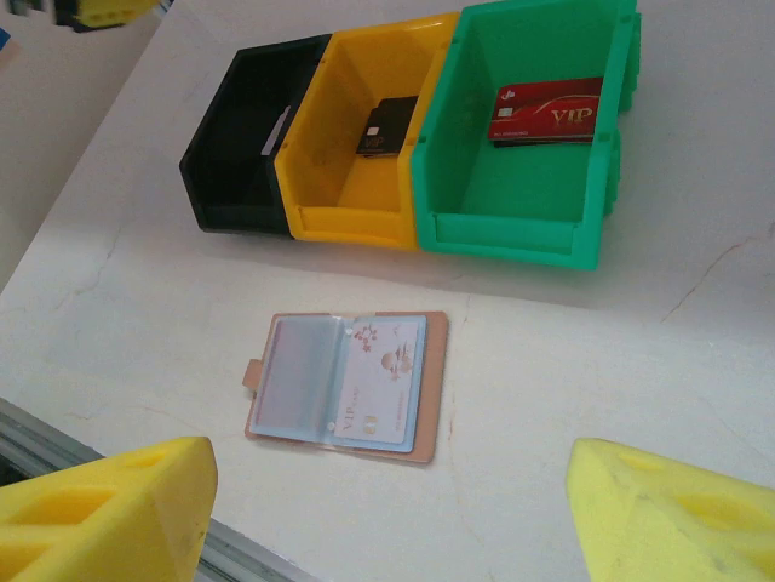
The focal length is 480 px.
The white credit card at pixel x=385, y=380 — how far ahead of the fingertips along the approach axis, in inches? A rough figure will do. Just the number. 8
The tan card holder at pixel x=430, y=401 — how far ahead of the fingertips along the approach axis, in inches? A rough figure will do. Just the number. 7
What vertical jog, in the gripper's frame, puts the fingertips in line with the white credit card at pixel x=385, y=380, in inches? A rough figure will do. down by 5
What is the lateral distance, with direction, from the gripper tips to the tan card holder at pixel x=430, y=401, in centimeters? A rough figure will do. right by 3
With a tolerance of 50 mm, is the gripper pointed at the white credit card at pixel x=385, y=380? nope
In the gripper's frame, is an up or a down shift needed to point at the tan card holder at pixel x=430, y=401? down
